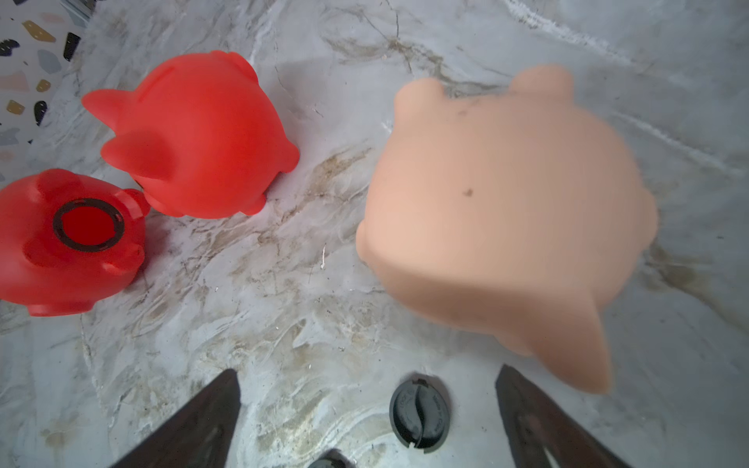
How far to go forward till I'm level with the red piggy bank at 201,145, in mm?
113 millimetres
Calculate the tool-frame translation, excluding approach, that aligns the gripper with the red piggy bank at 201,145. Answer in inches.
left by 4.4 inches / up by 2.3 inches
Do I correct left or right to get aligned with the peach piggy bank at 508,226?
right
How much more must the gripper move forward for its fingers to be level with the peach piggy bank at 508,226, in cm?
1.4 centimetres
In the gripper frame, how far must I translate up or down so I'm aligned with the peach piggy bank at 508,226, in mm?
up by 51 millimetres
